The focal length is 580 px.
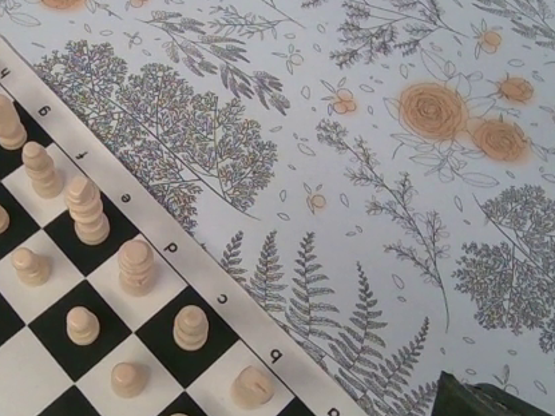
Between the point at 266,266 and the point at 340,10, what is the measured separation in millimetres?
180

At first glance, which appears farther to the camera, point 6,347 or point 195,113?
point 195,113

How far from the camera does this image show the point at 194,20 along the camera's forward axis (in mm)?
357

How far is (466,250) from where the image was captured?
326 mm

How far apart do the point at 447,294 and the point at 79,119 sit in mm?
220

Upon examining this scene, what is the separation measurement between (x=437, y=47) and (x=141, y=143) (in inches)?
7.68

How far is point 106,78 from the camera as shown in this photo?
1.083 feet

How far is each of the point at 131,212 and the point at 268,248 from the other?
75 millimetres

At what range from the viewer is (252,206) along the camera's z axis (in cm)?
31.4

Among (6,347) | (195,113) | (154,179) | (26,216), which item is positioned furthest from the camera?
(195,113)

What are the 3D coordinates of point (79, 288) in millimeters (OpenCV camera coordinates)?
(-100, 41, 277)

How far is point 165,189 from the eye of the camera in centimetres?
30.9

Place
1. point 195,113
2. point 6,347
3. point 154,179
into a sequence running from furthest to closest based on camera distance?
1. point 195,113
2. point 154,179
3. point 6,347

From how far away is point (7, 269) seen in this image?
274mm

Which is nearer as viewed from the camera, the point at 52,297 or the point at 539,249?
the point at 52,297

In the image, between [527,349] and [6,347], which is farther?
[527,349]

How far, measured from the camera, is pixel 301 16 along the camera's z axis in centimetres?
37.2

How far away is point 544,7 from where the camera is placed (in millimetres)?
407

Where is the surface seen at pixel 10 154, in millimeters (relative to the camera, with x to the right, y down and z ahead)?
(-148, -30, 299)

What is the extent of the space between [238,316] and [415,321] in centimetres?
8.9

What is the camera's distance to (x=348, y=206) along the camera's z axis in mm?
325

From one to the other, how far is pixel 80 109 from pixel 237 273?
13.1 centimetres

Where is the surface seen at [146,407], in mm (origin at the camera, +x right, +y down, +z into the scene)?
(-62, 94, 262)
